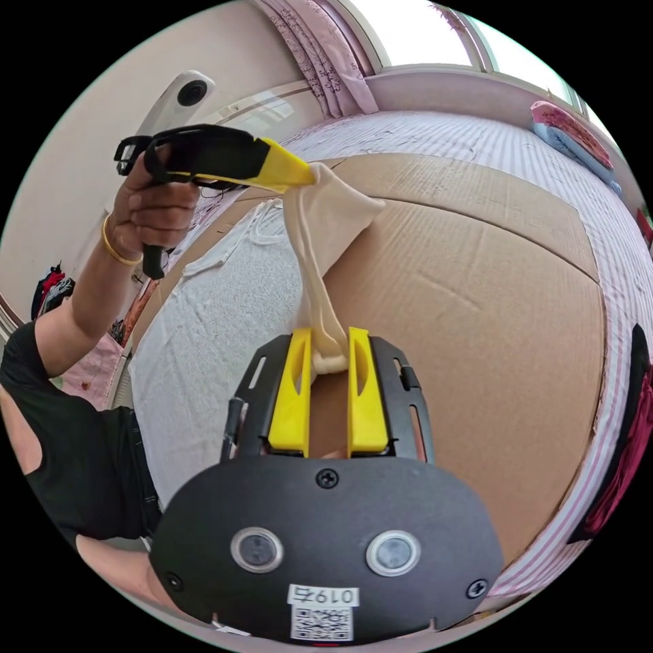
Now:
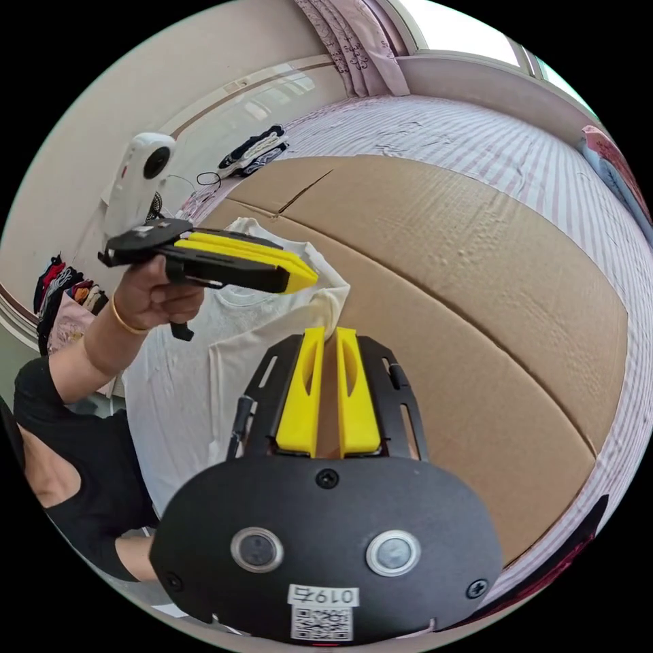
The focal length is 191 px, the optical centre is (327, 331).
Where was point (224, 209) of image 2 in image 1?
[235, 208]
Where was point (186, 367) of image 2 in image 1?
[223, 303]
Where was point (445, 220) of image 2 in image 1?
[419, 179]
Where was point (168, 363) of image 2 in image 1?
[196, 315]
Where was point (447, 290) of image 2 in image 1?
[431, 205]
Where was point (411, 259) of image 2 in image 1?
[403, 197]
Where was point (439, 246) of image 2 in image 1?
[419, 190]
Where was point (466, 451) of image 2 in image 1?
[484, 271]
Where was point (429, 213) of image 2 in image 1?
[409, 178]
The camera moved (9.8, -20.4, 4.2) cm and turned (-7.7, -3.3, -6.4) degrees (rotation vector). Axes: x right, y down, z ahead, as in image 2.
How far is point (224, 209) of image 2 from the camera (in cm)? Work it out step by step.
Match in image 1: (235, 208)
Lens distortion: too large to triangulate
Estimated depth ≈ 60.1 cm
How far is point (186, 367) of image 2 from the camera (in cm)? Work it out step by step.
Match in image 1: (223, 303)
Lens distortion: too large to triangulate
Estimated depth ≈ 32.3 cm
